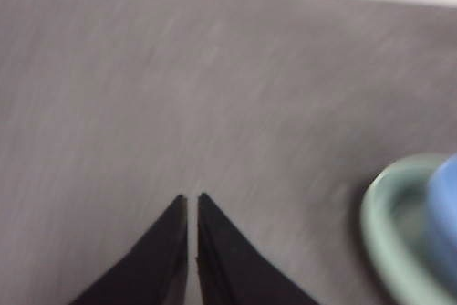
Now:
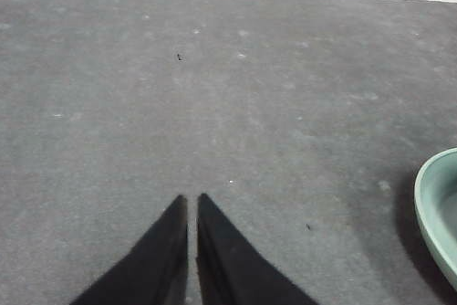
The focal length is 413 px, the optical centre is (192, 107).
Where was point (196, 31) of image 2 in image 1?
[169, 25]
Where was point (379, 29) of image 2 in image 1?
[346, 30]
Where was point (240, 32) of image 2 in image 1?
[212, 27]
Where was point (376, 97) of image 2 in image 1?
[339, 101]
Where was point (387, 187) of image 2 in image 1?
[341, 194]
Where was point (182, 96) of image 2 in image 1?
[154, 94]
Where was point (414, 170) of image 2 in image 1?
[368, 179]
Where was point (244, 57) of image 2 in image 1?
[216, 54]
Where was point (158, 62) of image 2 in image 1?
[130, 57]
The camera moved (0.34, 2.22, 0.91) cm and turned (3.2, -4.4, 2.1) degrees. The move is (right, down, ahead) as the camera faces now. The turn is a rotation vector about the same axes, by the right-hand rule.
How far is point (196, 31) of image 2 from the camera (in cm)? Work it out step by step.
Same point in image 1: (169, 25)
Lens distortion: small
Corrected for the turn = (169, 25) rotated by (-3.2, 4.4, -2.1) degrees = (198, 49)
Disparity in y = 49 - 31 = 18 px
Pixels from centre = 49 - 107 = -58 px
Depth = (focal length · move down - pixels from centre · move ahead) / disparity = (413 · 2.22 - (-58) · 0.91) / 18 = (916.86 - (-52.78)) / 18 = 969.64 / 18 = 53.9 cm
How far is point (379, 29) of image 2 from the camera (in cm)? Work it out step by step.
Same point in image 1: (346, 30)
Lens distortion: small
Corrected for the turn = (346, 30) rotated by (-3.2, 4.4, -2.1) degrees = (379, 45)
Disparity in y = 45 - 29 = 16 px
Pixels from centre = 45 - 107 = -62 px
Depth = (focal length · move down - pixels from centre · move ahead) / disparity = (413 · 2.22 - (-62) · 0.91) / 16 = (916.86 - (-56.42)) / 16 = 973.28 / 16 = 60.8 cm
